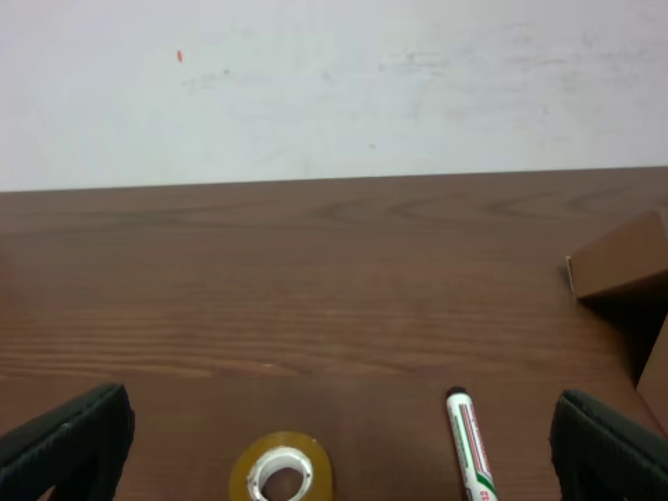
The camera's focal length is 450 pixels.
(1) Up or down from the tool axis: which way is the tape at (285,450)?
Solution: down
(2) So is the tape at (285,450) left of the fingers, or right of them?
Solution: left
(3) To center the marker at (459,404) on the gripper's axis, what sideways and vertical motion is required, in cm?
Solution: 7.4 right and 13.2 down
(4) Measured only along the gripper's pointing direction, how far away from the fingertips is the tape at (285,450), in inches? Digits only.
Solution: 4.2
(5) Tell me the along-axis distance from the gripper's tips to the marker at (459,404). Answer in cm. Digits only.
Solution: 13.4
